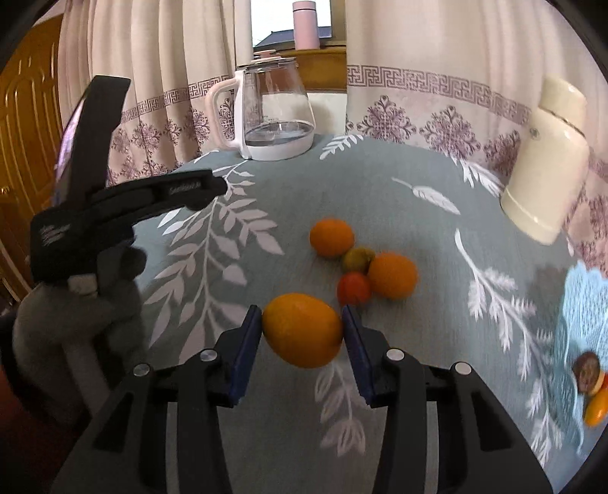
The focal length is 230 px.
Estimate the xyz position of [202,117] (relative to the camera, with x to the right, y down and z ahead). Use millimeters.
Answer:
(-300, -403, 576)

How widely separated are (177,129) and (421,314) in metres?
0.800

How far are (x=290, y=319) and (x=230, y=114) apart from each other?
63.7cm

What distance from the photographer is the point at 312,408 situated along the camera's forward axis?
12.2 cm

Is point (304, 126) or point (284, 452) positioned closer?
point (284, 452)

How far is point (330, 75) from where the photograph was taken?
45.4cm

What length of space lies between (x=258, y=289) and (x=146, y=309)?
0.112 m

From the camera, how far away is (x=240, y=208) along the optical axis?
0.931 ft

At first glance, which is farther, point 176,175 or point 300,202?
point 300,202

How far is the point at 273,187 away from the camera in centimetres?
31.5

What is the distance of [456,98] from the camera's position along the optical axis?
0.336 meters

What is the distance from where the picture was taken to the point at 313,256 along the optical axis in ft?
0.719

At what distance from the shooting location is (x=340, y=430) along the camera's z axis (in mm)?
109

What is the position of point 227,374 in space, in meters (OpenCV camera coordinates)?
(-0.025, 0.041, 0.067)

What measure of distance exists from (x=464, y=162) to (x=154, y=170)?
0.955 m

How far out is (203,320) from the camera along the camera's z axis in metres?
0.172

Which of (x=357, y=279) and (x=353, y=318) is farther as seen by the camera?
(x=357, y=279)

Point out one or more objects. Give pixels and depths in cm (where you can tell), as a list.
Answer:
- large orange (302, 330): 10.6 cm
- small red-orange fruit (353, 288): 16.6 cm
- small yellow-green fruit (357, 258): 18.7 cm
- glass kettle (274, 110)
- pale blue lattice basket (585, 304)
- cream flask (547, 167)
